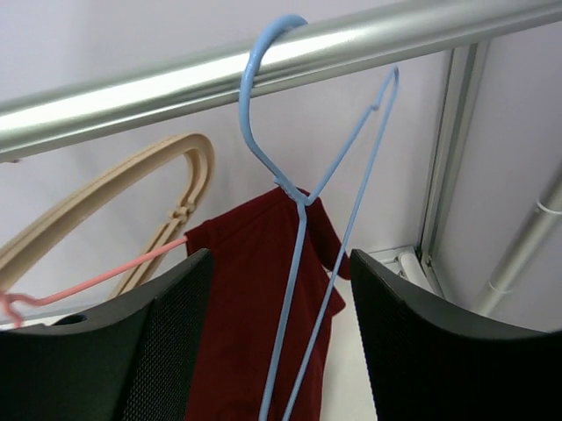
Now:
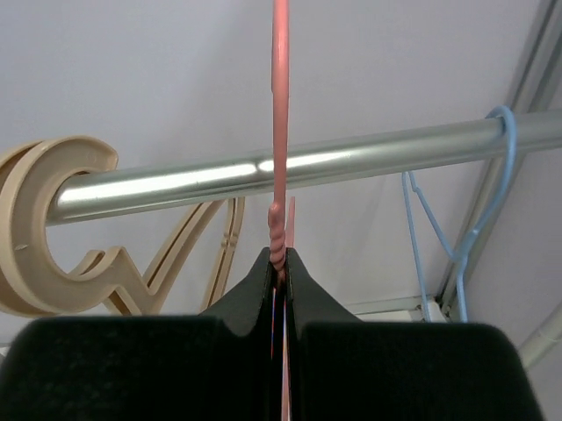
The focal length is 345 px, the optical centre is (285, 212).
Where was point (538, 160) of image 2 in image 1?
[496, 84]
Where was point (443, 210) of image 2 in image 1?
[404, 154]
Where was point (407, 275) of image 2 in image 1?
[380, 227]
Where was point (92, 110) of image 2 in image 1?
out of view
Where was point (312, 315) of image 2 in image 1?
on the gripper
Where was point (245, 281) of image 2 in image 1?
on the gripper
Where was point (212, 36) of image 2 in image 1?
out of view
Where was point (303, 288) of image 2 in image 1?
on the gripper
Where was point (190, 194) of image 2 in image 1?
moved
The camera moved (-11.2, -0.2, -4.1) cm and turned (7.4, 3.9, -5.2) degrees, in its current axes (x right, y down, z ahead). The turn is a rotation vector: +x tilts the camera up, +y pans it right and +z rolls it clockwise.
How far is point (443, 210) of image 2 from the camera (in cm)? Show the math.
Match in image 1: (404, 154)
Lens distortion: small
Without the rotation = (404, 154) rotated by (-7.4, -3.9, 5.2) degrees = (380, 209)
Shift in x = 380 − 443 = -63 px
Pixels from centre = 380 − 285 = 95 px
Depth = (focal length × move right − pixels from centre × move ahead) ÷ shift = (345 × (-11.2) − 95 × (-4.1)) ÷ (-63) = (-3864 − (-389.5)) ÷ (-63) = -3474.5 ÷ (-63) = 55.2 cm
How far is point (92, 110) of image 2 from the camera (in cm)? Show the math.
Match in image 1: out of view, so can't triangulate
Depth by eye ≈ 38.3 cm
